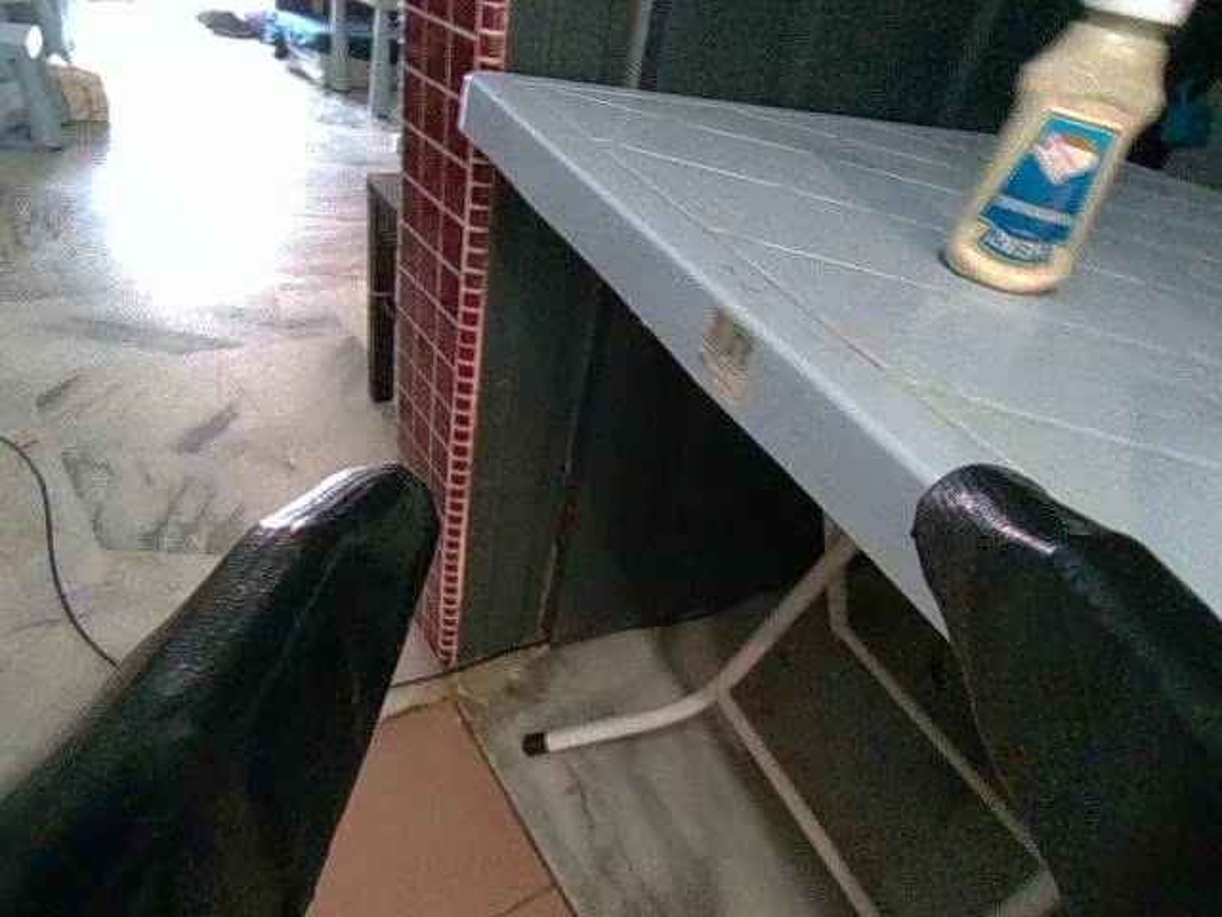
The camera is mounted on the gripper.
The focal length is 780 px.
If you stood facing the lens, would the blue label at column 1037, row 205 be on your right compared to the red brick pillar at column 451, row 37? no
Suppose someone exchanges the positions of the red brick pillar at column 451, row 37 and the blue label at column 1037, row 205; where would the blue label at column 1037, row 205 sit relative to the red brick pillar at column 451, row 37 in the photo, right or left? left
